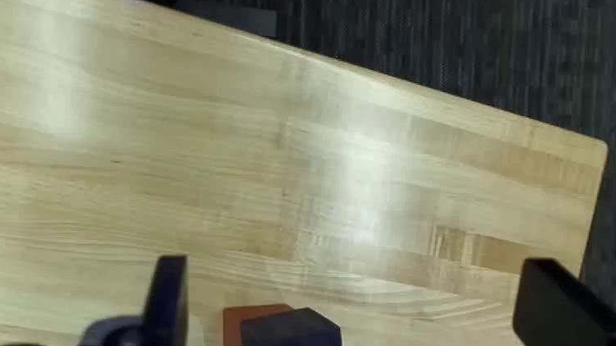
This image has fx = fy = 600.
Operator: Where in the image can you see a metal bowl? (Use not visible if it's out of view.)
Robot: not visible
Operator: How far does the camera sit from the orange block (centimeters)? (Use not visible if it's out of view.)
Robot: 41.3 centimeters or so.
